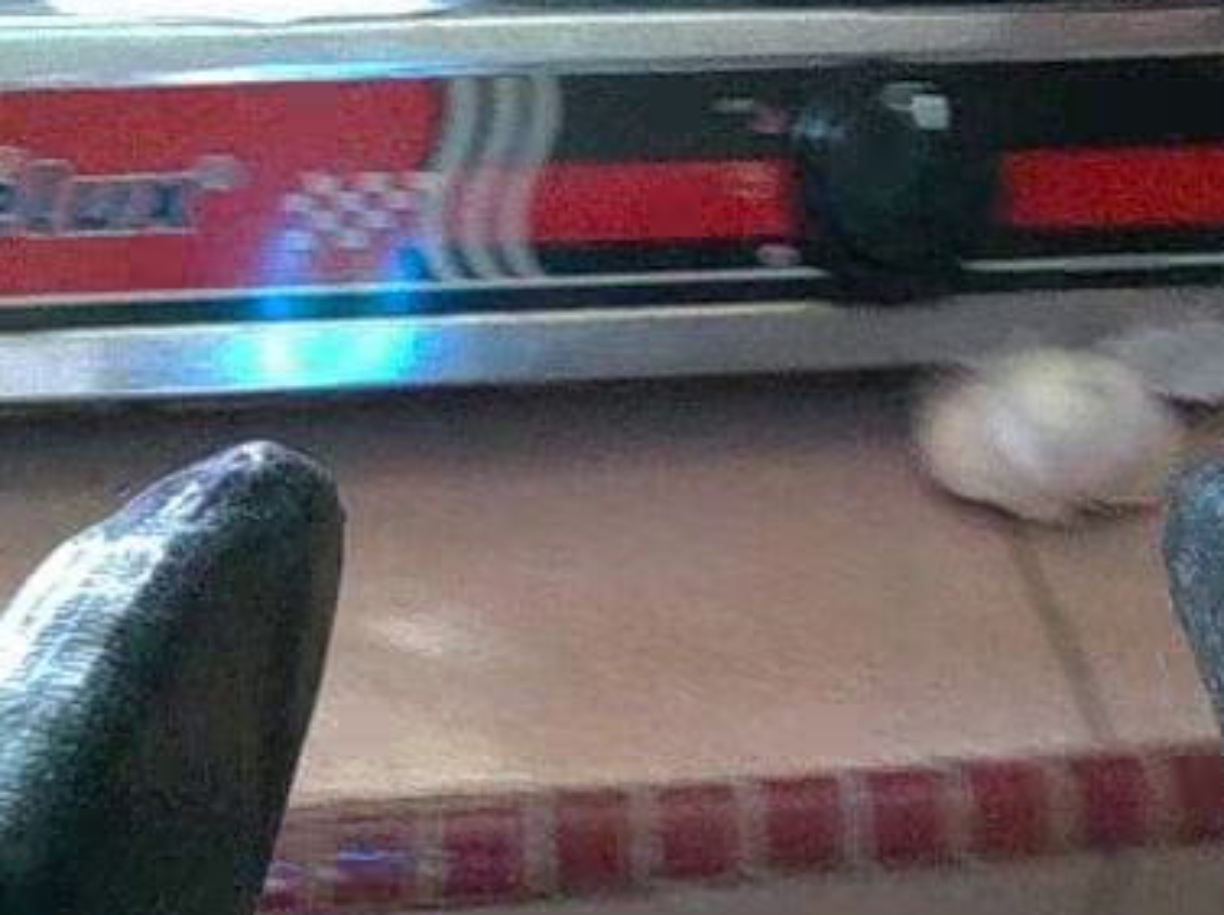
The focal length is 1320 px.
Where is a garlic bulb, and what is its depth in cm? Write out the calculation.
Pixel: (1043, 436)
Opposite edges: (924, 460), (1169, 409)
Size in the image = sqrt((1169 - 924)**2 + (460 - 409)**2) = 250 px
Physical size ~ 5.4 cm
Depth = focal length * physical size / size in the image = 1320 * 5.4 / 250 = 28.5 cm
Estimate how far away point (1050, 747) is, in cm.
24.7
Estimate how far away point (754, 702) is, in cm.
25.7
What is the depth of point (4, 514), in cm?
30.3
